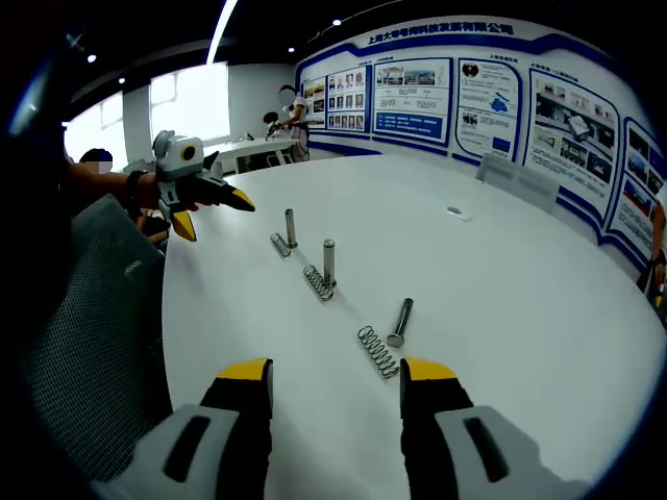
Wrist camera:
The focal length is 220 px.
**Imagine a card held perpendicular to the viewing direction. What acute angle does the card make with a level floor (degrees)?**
~57°

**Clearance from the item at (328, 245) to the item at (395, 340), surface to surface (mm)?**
~82 millimetres

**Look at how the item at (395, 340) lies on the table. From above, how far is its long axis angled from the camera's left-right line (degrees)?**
~65°

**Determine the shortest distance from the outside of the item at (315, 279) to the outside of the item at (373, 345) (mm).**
~54 millimetres

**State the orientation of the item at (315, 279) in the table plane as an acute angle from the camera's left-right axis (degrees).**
~60°

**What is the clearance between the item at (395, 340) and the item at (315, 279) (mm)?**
~76 millimetres

